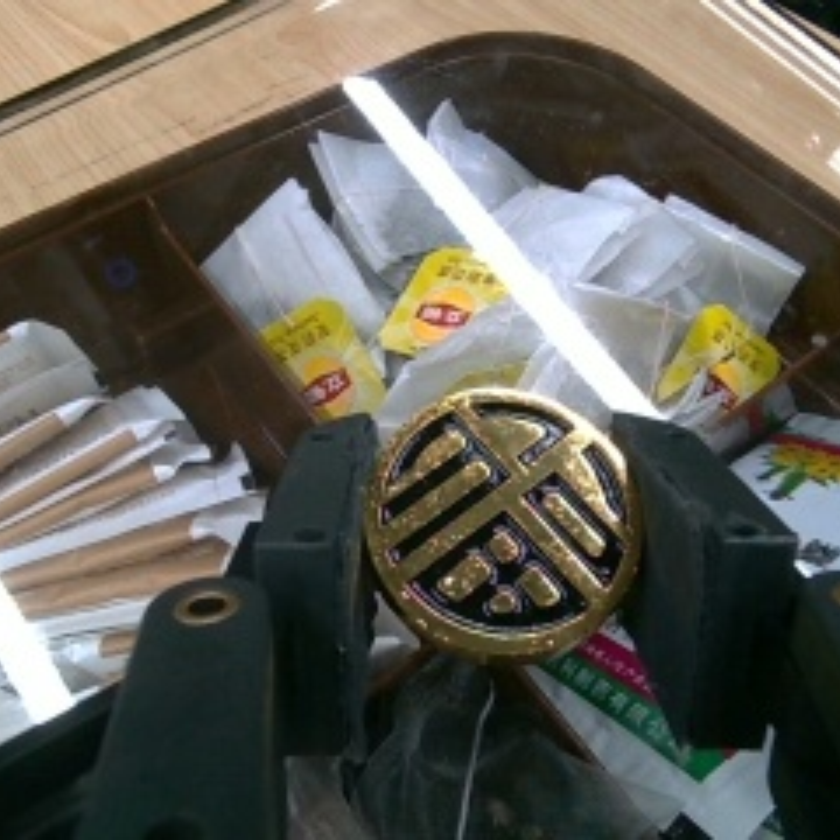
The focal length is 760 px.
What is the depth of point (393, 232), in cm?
19.3
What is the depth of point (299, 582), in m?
0.072
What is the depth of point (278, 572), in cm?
7.2
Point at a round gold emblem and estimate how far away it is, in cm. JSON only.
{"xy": [498, 509], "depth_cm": 9.1}
